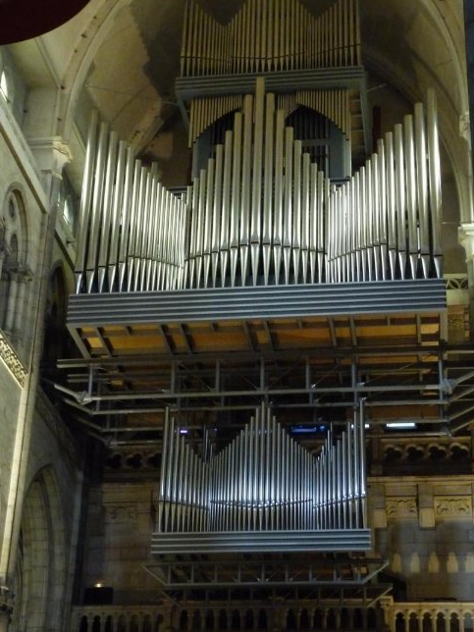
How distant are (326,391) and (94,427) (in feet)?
15.5

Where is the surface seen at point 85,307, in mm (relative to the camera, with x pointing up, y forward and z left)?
(142, 19583, 2561)

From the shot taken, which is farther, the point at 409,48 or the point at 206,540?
the point at 409,48

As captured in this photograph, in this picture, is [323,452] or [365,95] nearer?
[323,452]

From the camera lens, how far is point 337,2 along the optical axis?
2514 cm

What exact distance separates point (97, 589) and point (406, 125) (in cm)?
1075

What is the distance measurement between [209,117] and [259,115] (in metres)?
2.13

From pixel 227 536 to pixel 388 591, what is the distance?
374cm

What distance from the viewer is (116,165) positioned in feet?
69.7

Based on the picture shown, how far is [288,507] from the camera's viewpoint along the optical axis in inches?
749

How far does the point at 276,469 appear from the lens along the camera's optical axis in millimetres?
19274

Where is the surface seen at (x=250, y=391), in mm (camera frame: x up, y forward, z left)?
(-1286, 19789, -236)

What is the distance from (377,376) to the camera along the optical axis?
20.9m

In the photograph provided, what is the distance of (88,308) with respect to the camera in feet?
64.2

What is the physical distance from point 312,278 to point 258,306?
1.23 meters

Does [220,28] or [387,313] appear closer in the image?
[387,313]

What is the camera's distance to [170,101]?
27113mm

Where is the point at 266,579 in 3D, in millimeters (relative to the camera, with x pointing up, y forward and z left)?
(-4607, 20248, -515)

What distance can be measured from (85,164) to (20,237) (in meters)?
1.92

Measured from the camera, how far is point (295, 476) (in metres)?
19.2

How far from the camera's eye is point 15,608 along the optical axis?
2230cm
